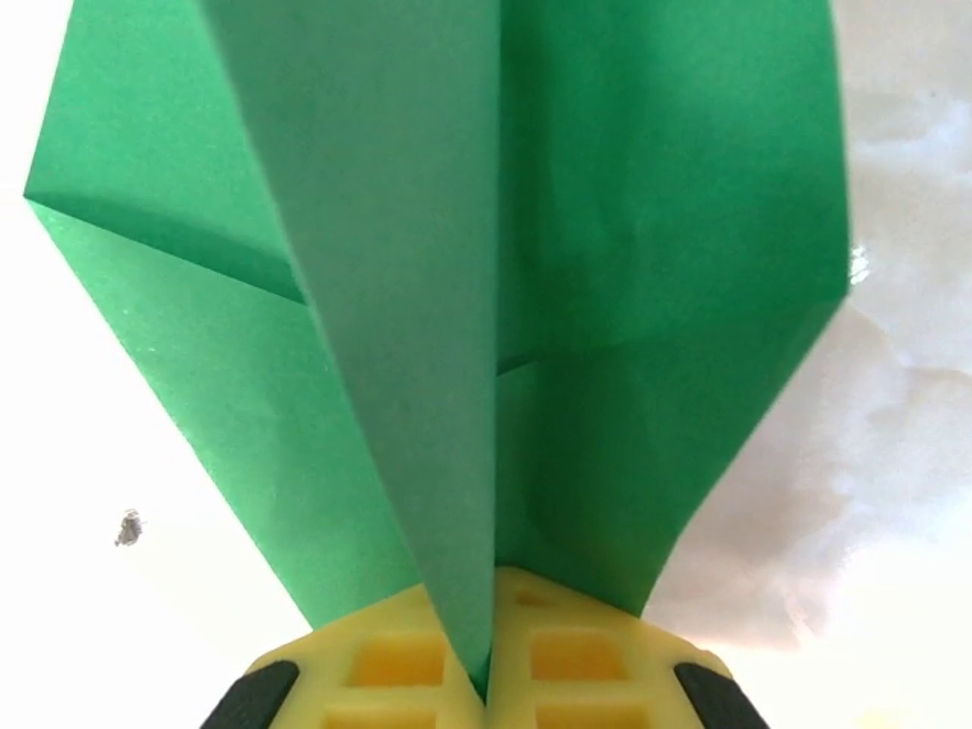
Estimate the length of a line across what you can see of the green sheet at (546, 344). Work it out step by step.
Actual size ~ 9.3 cm
Endpoints: (122, 344), (810, 344)
Apparent size = 810 - 122 = 688 px
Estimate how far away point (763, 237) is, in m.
0.071
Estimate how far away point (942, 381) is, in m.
0.078
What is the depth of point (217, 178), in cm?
7.3
